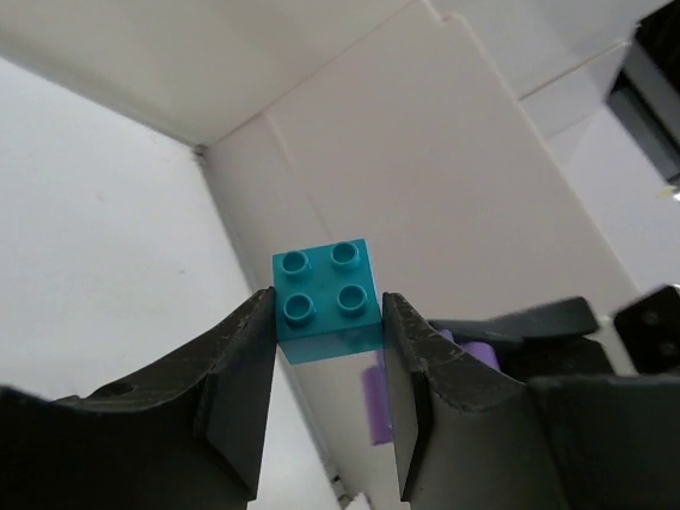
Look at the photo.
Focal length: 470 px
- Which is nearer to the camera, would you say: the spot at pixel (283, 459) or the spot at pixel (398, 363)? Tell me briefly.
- Closer: the spot at pixel (398, 363)
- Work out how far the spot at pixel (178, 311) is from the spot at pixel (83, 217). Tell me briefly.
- Looks like 165 millimetres.
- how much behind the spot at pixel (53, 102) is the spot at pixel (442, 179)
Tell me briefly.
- Roughly 185 millimetres.
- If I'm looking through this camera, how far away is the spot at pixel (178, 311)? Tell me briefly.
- Close to 627 millimetres.
